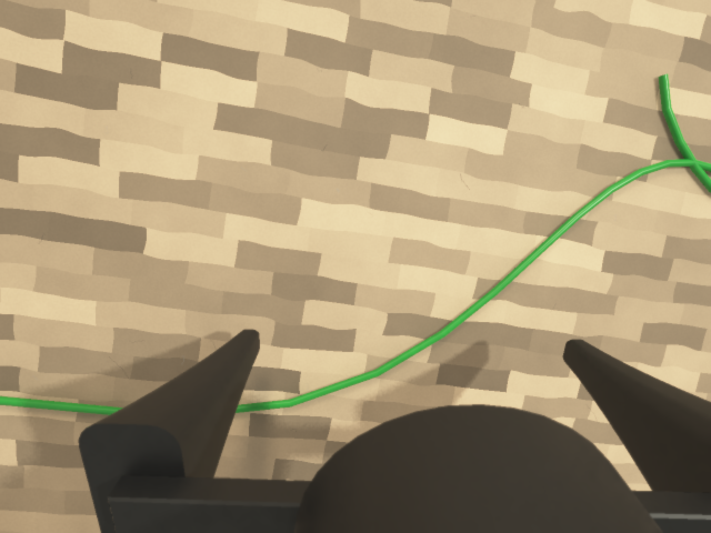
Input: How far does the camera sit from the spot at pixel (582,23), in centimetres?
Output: The spot at pixel (582,23) sits about 15.7 centimeters away.
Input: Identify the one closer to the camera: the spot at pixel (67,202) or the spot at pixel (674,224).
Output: That's the spot at pixel (67,202).
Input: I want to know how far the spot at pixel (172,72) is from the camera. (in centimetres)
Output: It's 14.2 centimeters away.
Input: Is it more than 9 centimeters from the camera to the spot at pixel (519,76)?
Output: Yes
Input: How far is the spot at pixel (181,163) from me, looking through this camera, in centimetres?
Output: Maybe 14.7 centimeters.
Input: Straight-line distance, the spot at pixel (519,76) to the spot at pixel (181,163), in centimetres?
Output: Straight line: 13.5 centimeters.
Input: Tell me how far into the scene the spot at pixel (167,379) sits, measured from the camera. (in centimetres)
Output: Roughly 15.7 centimeters from the viewpoint.
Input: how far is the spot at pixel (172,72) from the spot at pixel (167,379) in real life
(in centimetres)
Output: That's roughly 11.5 centimeters.
